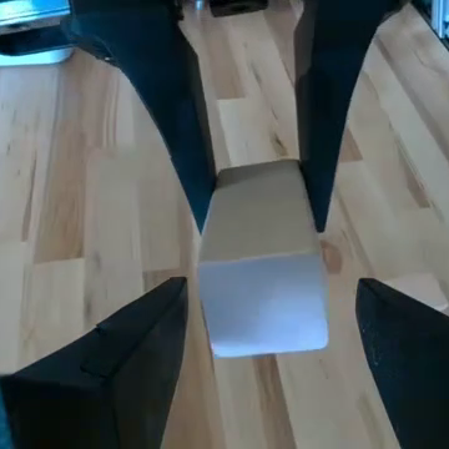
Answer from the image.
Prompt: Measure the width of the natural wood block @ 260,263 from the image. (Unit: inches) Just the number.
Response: 1.1

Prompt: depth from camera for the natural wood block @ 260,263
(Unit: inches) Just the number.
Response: 3.6

